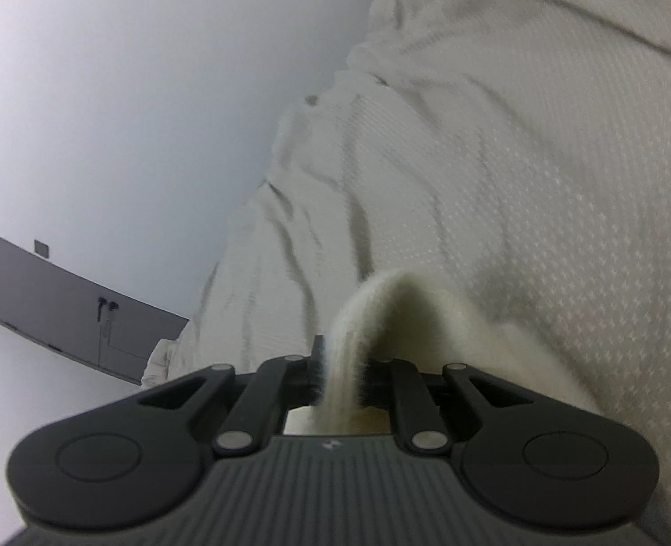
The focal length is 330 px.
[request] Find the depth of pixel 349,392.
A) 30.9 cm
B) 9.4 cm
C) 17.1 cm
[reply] B)
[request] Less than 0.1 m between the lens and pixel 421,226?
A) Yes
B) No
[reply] B)
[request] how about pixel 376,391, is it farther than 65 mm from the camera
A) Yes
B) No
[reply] A)
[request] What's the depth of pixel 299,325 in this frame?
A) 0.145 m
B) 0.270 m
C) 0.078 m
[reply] B)
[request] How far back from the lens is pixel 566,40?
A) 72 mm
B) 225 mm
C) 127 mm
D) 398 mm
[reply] C)
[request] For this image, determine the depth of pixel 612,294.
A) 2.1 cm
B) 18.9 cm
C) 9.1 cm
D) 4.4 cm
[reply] C)
